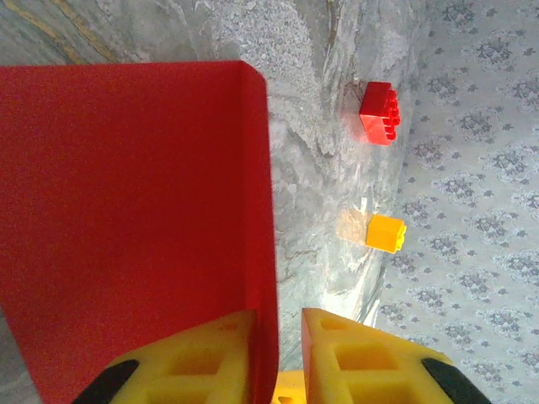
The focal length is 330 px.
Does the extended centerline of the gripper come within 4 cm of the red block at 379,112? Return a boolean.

False

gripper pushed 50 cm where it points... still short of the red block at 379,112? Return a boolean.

False

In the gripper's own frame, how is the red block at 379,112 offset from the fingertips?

8.4 cm right / 2.1 cm up / 21.2 cm forward

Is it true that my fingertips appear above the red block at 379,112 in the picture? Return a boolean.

False

